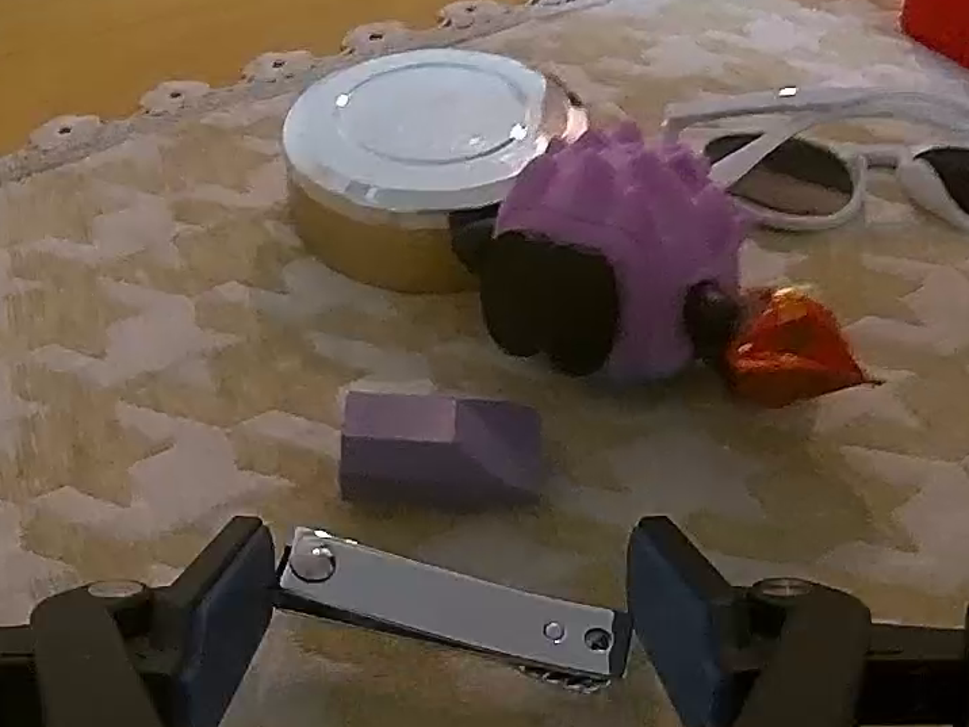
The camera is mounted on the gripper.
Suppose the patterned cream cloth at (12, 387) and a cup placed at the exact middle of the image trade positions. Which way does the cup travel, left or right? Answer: left
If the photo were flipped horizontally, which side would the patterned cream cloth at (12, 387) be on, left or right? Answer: right
